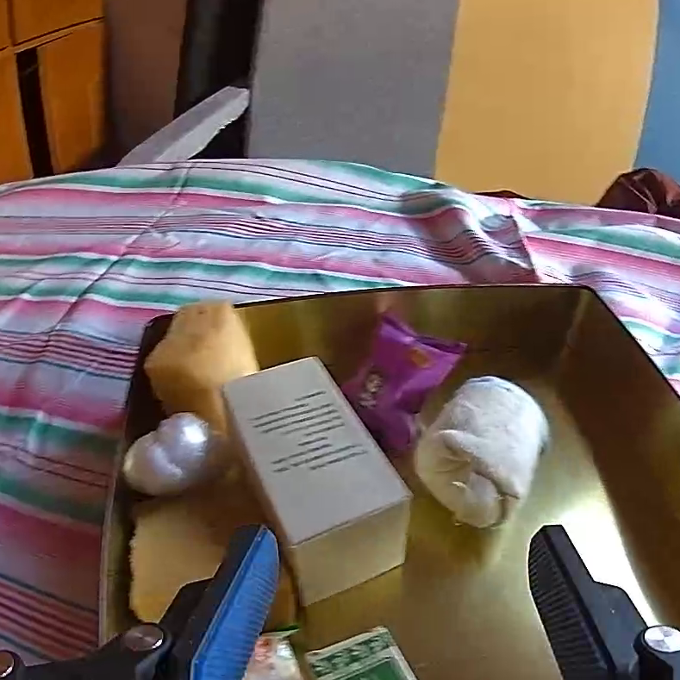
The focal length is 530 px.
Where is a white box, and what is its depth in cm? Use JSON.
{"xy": [320, 472], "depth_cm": 20.3}
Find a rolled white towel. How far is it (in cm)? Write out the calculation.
Pixel: (488, 451)
Edge pixels: (438, 411), (530, 490)
Size in the image = √((530 - 438)² + (490 - 411)²) = 121 px
Actual size ≈ 5.8 cm
Distance from the camera = focal length · actual size / size in the image = 530 · 5.8 / 121 = 25.4 cm
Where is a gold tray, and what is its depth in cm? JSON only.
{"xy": [656, 446], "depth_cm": 27.4}
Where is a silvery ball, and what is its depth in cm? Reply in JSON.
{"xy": [169, 455], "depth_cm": 20.6}
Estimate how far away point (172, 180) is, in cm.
47.4
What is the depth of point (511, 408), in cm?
25.7
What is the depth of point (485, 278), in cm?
40.8
